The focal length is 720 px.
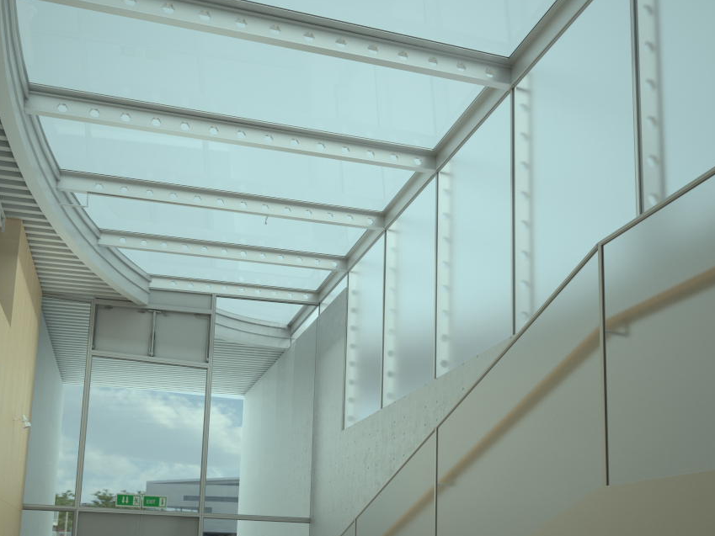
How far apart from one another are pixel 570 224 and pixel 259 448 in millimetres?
7808

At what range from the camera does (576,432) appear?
293 cm

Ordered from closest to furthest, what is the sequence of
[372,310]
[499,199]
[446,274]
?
[499,199] → [446,274] → [372,310]

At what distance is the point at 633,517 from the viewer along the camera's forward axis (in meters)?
2.46

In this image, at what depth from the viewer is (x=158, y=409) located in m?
12.0

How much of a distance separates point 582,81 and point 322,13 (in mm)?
2300

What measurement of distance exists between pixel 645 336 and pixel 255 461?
10.4 metres

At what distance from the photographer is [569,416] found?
299cm

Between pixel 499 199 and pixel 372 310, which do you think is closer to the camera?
pixel 499 199

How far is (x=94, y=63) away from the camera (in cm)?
756

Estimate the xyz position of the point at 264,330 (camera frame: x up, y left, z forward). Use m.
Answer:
(-1.11, 1.69, 13.16)

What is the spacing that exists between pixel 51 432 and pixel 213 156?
547 centimetres

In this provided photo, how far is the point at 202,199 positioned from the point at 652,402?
8117 mm

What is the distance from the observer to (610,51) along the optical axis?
20.3 feet

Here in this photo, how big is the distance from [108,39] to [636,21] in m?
4.50

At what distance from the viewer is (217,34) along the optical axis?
7.24m

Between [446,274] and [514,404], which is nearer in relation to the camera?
[514,404]

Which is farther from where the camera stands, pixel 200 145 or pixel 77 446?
pixel 77 446

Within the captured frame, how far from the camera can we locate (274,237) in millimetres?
11438

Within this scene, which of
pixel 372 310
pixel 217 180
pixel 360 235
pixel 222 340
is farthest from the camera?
pixel 222 340

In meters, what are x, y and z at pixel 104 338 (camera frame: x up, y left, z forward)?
(-1.17, 4.27, 12.21)

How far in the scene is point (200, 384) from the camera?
12.4 meters

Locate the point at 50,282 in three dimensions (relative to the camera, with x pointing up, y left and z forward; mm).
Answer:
(-238, 4851, 11645)
